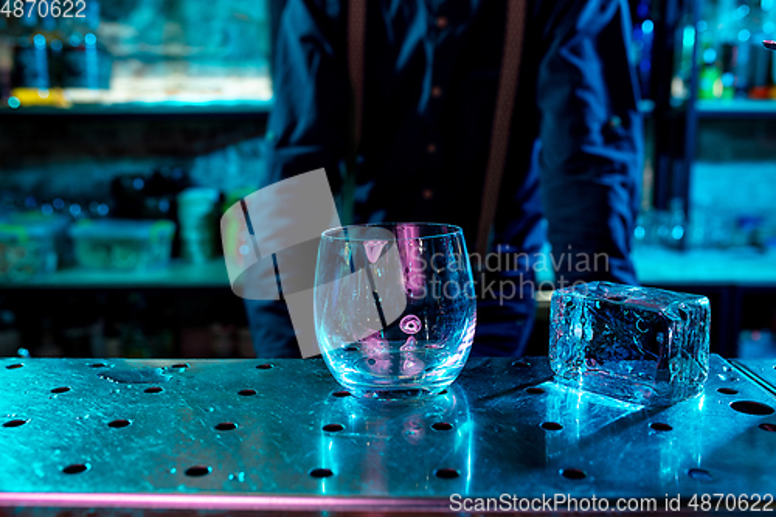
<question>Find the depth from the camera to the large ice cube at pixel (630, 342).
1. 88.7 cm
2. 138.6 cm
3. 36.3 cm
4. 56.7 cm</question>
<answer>4.</answer>
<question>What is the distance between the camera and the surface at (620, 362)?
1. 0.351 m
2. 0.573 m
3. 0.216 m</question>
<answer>2.</answer>
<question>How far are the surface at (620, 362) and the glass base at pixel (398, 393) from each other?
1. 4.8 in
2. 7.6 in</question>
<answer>1.</answer>
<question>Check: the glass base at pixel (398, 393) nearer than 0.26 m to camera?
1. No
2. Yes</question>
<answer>1.</answer>
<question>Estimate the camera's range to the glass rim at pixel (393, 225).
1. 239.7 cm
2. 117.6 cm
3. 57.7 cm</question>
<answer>3.</answer>
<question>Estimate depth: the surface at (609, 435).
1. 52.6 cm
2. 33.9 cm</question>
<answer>1.</answer>
